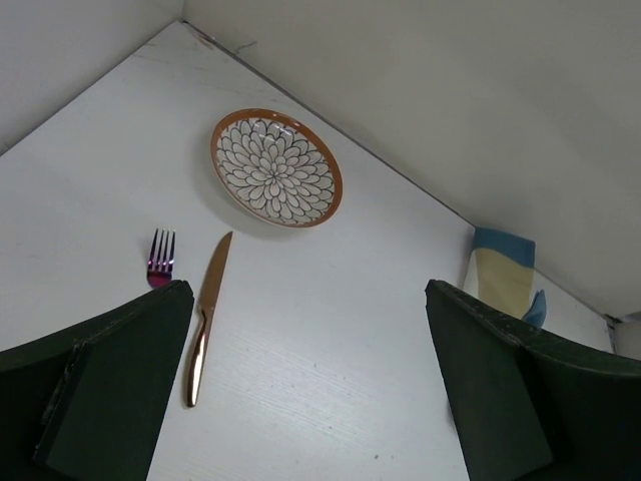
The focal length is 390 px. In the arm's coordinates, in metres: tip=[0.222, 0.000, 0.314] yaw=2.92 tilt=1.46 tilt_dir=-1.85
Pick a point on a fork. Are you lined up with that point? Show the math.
Fork: at (161, 256)
Spot straight below the gripper: (166, 409)
Gap right in the image ≈ -0.038 m
Gap up in the image ≈ 0.161 m
Image right, in the arm's axes = (cos(yaw), sin(yaw)) = (cos(2.92), sin(2.92)) = (-0.976, 0.220)
Image up, in the arm's axes = (-sin(yaw), cos(yaw)) = (-0.220, -0.976)
Move = gap right * image right + gap up * image up = -0.038 * (-0.976, 0.220) + 0.161 * (-0.220, -0.976) = (0.002, -0.165) m
Goal = tip + move = (0.222, 0.000) + (0.002, -0.165) = (0.224, -0.165) m
Distance to move = sqrt(0.002^2 + (-0.165)^2) = 0.165 m
Lined up (within 0.02 m)? 0.165 >= 0.02, so no
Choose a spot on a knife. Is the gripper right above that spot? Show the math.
Knife: at (210, 290)
Spot straight below the gripper: (166, 409)
Gap right in the image ≈ 0.023 m
Gap up in the image ≈ 0.132 m
Image right, in the arm's axes = (cos(yaw), sin(yaw)) = (cos(2.92), sin(2.92)) = (-0.976, 0.220)
Image up, in the arm's axes = (-sin(yaw), cos(yaw)) = (-0.220, -0.976)
Move = gap right * image right + gap up * image up = 0.023 * (-0.976, 0.220) + 0.132 * (-0.220, -0.976) = (-0.051, -0.124) m
Goal = tip + move = (0.222, 0.000) + (-0.051, -0.124) = (0.171, -0.124) m
Distance to move = sqrt((-0.051)^2 + (-0.124)^2) = 0.134 m
Lined up (within 0.02 m)? 0.134 >= 0.02, so no
